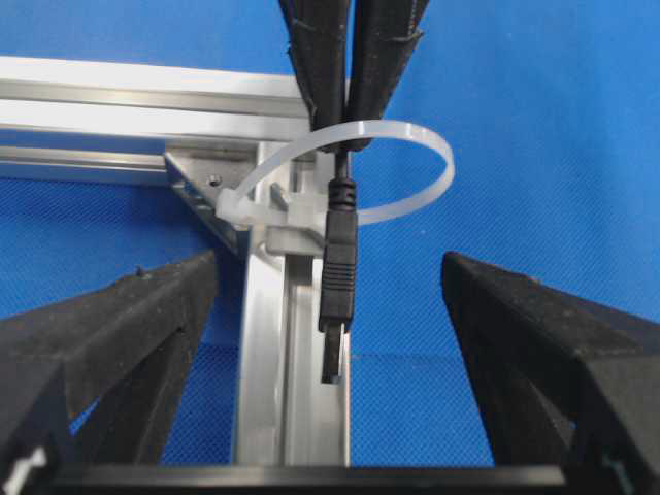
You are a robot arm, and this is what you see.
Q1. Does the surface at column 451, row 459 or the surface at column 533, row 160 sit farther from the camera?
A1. Of the two, the surface at column 451, row 459 and the surface at column 533, row 160, the farther is the surface at column 533, row 160.

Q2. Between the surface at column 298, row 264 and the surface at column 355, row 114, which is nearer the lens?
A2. Comparing how far the surface at column 355, row 114 and the surface at column 298, row 264 are from the camera, the nearer is the surface at column 355, row 114.

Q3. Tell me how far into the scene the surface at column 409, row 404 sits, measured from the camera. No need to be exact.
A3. Relative to the camera, the surface at column 409, row 404 sits at a depth of 193 millimeters.

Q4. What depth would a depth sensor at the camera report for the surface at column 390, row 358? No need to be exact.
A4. The z-distance from the camera to the surface at column 390, row 358 is 200 millimeters.

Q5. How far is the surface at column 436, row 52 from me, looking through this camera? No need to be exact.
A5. The camera is separated from the surface at column 436, row 52 by 267 millimeters.

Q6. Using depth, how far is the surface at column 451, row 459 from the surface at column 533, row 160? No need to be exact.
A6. The estimated distance from the surface at column 533, row 160 to the surface at column 451, row 459 is 116 millimeters.

